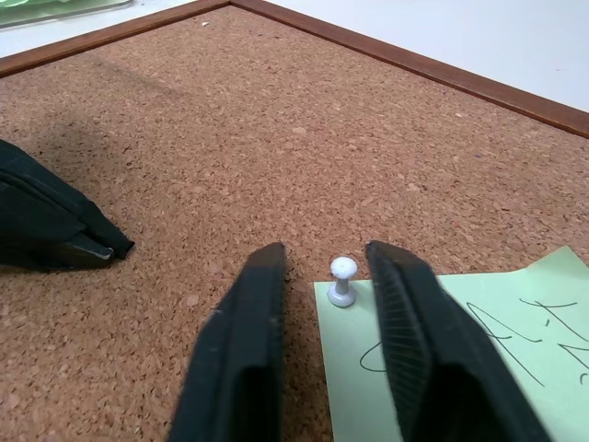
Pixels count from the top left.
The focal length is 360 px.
From the camera's viewpoint, the farther of the white pushpin near (x=342, y=279) and the point at (x=134, y=23) is the point at (x=134, y=23).
In this image, the depth of the point at (x=145, y=362) is roughly 88 millimeters.
The straight-line distance between the green note near (x=513, y=322) and the white pushpin near (x=342, y=279) is 48 millimeters.
